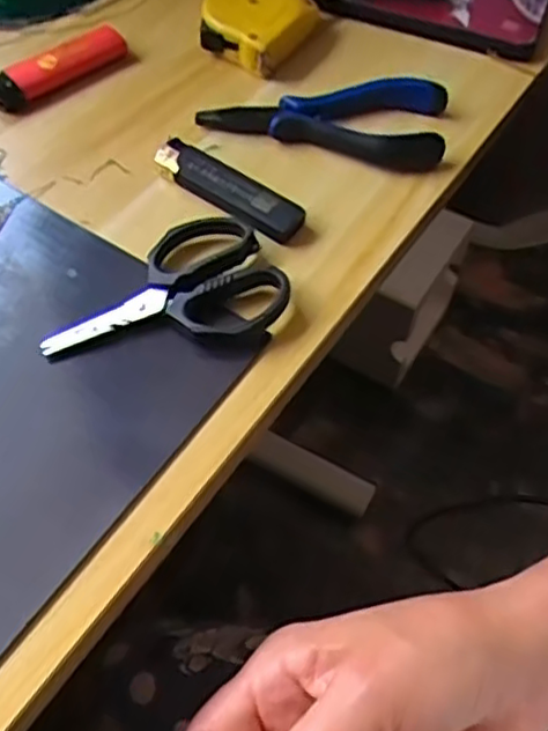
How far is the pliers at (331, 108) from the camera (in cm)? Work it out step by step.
Opposite edges: (195, 114), (441, 114)
Physical span parallel to the image plane ≈ 12.6 cm
Span in pixels = 441 − 195 = 246 px
Focal length ≈ 760 px
Distance from the camera = focal length × physical span ÷ span in pixels = 760 × 12.6 ÷ 246 = 38.9 cm
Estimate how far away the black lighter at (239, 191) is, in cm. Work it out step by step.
Opposite edges: (158, 149), (299, 230)
Physical span parallel to the image plane ≈ 7.6 cm
Span in pixels = √((299 − 158)² + (230 − 149)²) = 163 px
Distance from the camera = focal length × physical span ÷ span in pixels = 760 × 7.6 ÷ 163 = 35.4 cm
